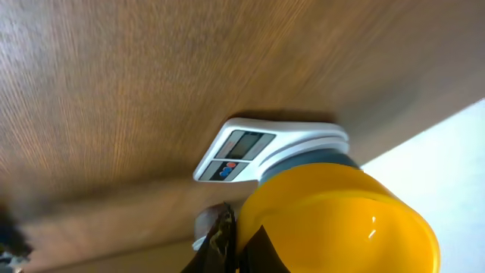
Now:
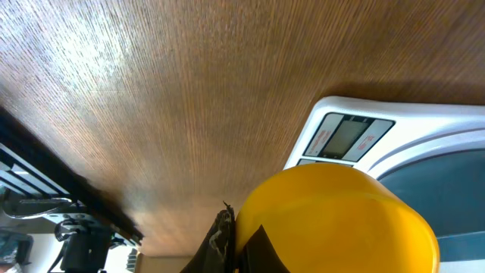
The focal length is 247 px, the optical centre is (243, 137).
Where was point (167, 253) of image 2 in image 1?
[59, 265]
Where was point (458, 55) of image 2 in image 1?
[308, 95]
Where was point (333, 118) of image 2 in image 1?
[237, 133]
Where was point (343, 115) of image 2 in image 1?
[244, 131]
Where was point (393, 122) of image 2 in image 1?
[275, 135]
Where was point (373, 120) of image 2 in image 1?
[263, 134]
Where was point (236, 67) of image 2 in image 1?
[168, 99]
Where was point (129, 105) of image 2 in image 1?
[60, 126]
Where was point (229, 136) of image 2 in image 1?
[154, 147]
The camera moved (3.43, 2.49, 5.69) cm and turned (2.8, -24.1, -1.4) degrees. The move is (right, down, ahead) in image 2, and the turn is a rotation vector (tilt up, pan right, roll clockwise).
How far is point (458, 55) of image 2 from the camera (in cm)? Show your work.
Same point in image 1: (308, 95)
Lens distortion: small
Without the rotation = (308, 95) rotated by (-2.8, 24.1, 1.4) degrees = (442, 102)
Parallax in y = 102 - 55 = 47 px
Pixels from centre = 102 - 137 = -35 px
Depth = (focal length · move down - pixels from centre · move ahead) / parallax = (247 · 2.49 - (-35) · 5.69) / 47 = (615.03 - (-199.15)) / 47 = 814.18 / 47 = 17.3 cm
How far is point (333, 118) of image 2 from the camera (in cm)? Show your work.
Same point in image 1: (237, 133)
Lens distortion: small
Without the rotation = (237, 133) rotated by (-2.8, 24.1, 1.4) degrees = (346, 147)
Parallax in y = 147 - 118 = 29 px
Pixels from centre = 147 - 137 = 10 px
Depth = (focal length · move down - pixels from centre · move ahead) / parallax = (247 · 2.49 - 10 · 5.69) / 29 = (615.03 - 56.9) / 29 = 558.13 / 29 = 19.2 cm
